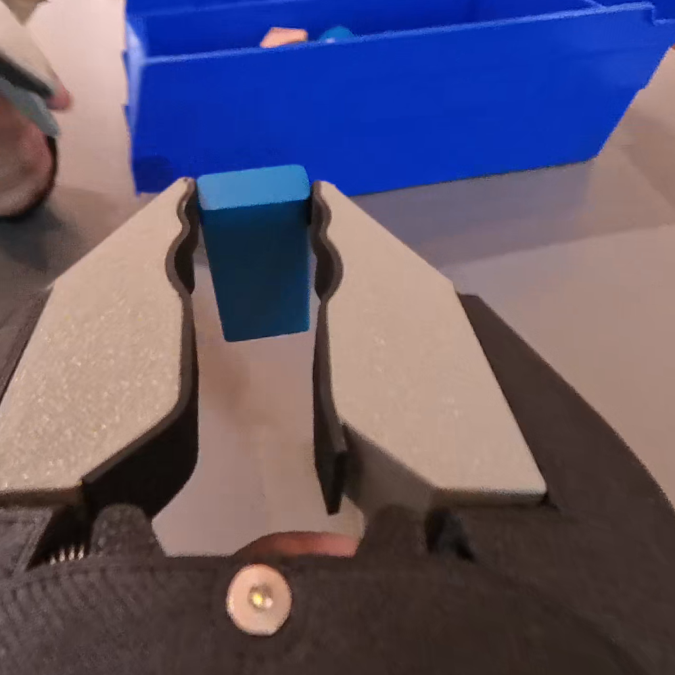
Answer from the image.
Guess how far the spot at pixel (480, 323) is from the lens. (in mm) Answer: 94
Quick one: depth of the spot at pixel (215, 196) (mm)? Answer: 129
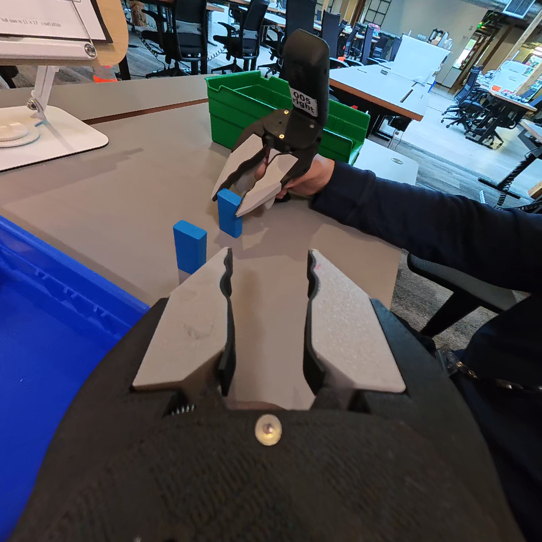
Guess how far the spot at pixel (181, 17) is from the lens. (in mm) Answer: 2170
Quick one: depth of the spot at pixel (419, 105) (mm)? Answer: 1605
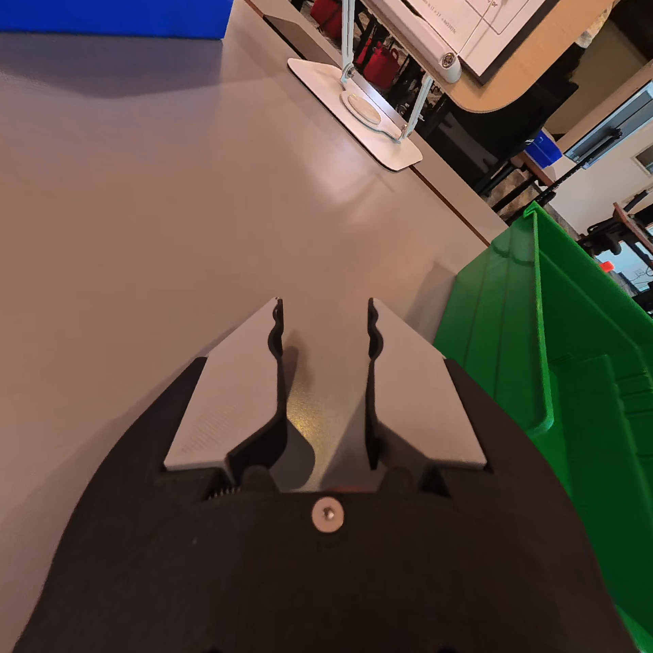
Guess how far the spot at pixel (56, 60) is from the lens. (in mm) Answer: 197
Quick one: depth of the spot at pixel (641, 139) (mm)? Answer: 4269
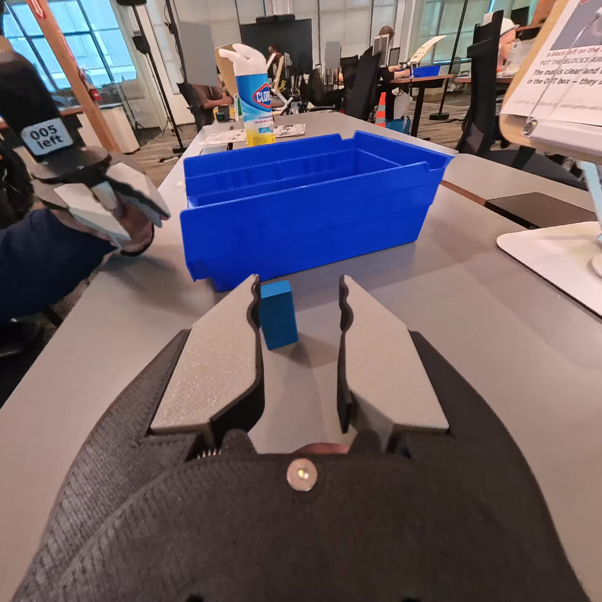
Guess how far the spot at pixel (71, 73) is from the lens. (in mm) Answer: 3493
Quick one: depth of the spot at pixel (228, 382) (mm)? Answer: 73
